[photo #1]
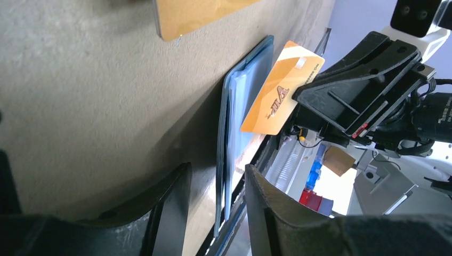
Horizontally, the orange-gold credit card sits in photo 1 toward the right.
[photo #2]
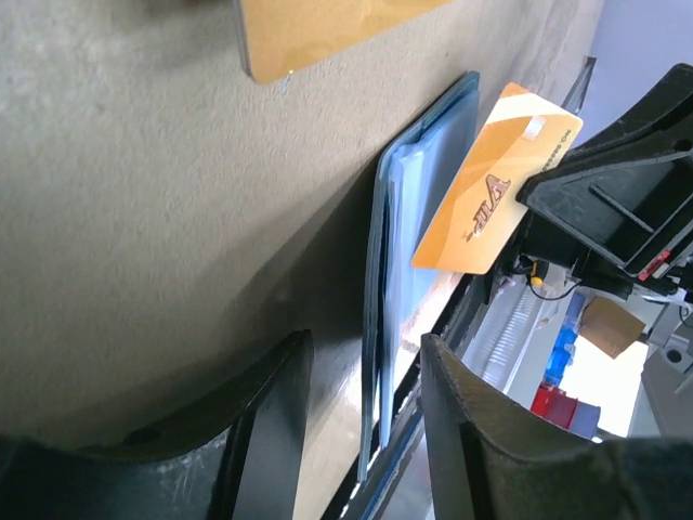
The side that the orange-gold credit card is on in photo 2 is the right.
